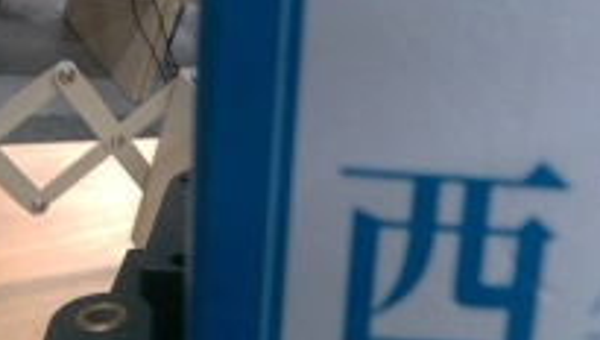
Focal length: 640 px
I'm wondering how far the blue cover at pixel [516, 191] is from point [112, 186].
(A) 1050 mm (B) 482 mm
(B)
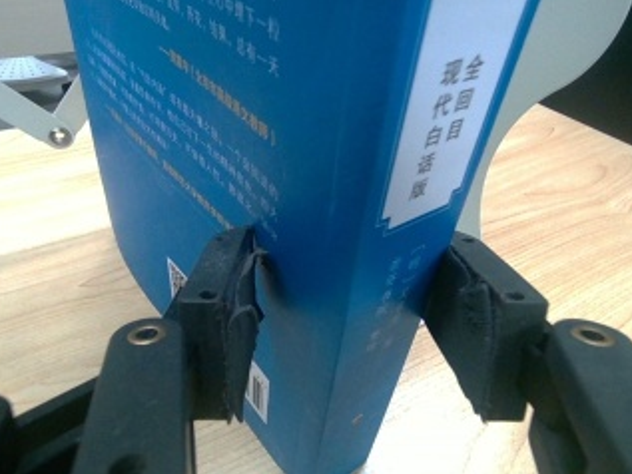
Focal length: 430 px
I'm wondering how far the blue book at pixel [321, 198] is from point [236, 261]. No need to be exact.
21 mm
